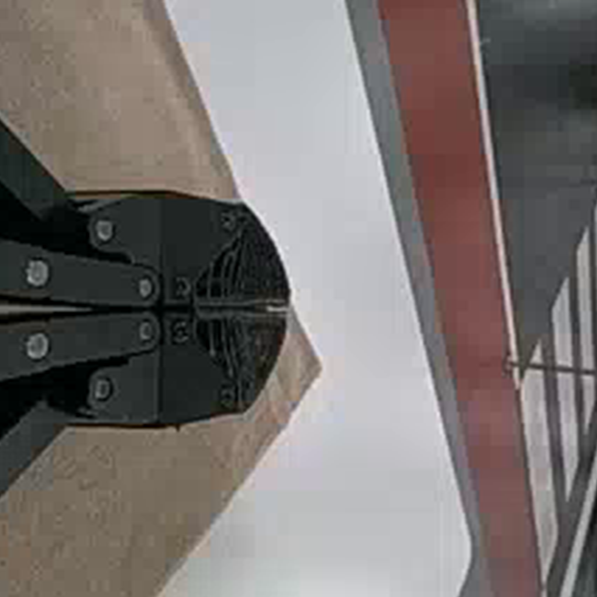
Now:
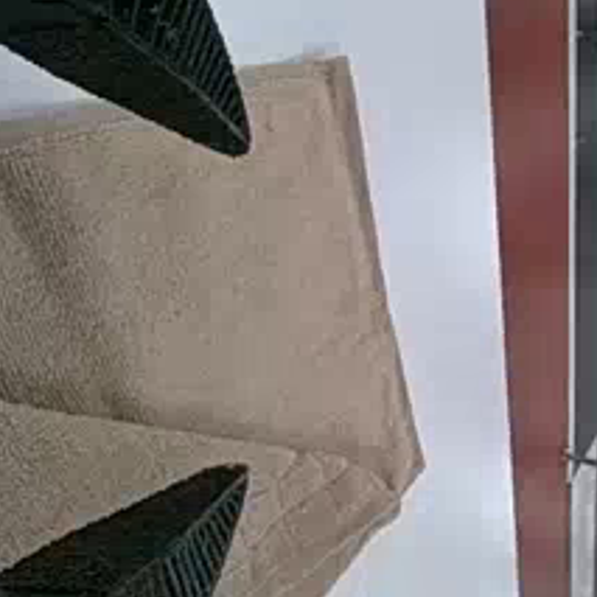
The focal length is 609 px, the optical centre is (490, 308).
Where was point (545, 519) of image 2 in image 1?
[497, 427]
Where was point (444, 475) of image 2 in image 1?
[349, 377]
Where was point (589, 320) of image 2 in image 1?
[517, 228]
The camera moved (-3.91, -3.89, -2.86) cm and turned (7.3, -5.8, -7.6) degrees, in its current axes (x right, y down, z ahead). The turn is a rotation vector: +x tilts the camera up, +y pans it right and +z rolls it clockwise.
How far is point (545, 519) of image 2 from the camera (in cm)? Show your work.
Same point in image 1: (497, 427)
Lens distortion: small
With the camera's turn undone = (497, 427) rotated by (-7.3, 5.8, 7.6) degrees = (538, 515)
Disparity in x = 538 − 545 = -7 px, too small to triangulate
Estimated depth ≈ 370.9 cm
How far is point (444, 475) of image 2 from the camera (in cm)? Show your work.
Same point in image 1: (349, 377)
Lens distortion: small
With the camera's turn undone = (349, 377) rotated by (-7.3, 5.8, 7.6) degrees = (397, 439)
Disparity in x = 397 − 444 = -47 px
Pixels from centre = 397 − 490 = -93 px
Depth = (focal length × move right − pixels from centre × move ahead) / disparity = (609 × (-3.91) − (-93) × (-2.86)) / (-47) = (-2381.19 − 265.98) / (-47) = -2647.17 / (-47) = 56.3 cm
